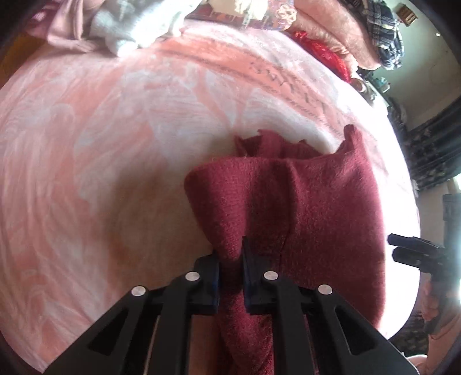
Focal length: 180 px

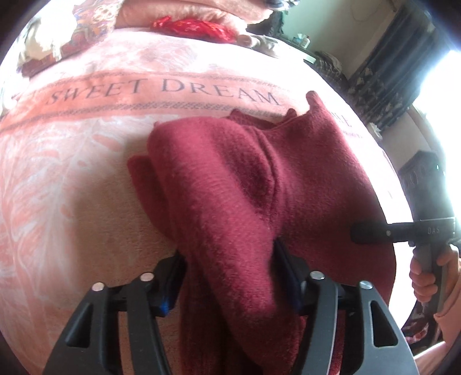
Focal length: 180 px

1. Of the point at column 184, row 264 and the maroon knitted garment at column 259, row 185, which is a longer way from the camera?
maroon knitted garment at column 259, row 185
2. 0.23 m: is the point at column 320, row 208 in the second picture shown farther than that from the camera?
no
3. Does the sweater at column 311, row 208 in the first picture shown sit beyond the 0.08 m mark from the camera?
yes
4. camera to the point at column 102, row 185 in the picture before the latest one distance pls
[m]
0.137
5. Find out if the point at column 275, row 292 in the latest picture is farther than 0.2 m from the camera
no
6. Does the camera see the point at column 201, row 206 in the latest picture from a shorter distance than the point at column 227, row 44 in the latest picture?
yes
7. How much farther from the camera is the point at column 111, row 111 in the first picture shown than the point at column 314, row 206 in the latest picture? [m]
0.028
